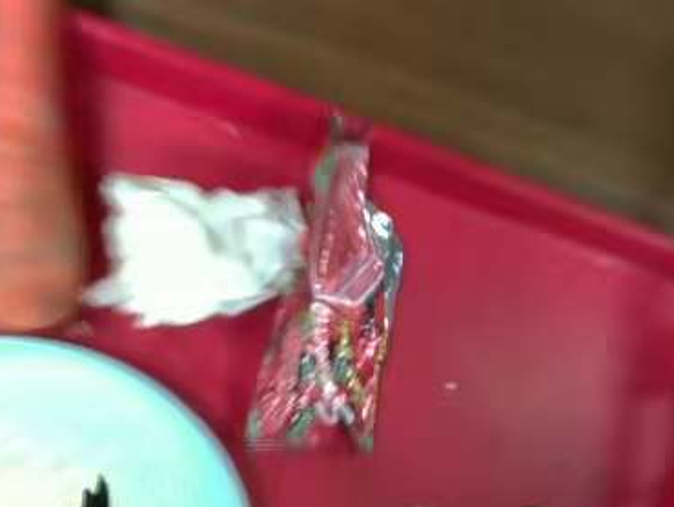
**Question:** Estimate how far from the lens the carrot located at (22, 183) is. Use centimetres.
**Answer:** 18.6 centimetres

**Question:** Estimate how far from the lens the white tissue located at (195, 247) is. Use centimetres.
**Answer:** 20.4 centimetres

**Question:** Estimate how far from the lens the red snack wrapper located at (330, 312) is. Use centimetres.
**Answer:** 23.9 centimetres

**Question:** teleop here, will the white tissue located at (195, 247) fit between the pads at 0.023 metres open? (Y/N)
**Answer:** N

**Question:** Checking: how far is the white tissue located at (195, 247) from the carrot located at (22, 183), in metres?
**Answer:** 0.057 metres

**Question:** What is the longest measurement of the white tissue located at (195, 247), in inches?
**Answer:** 2.8 inches

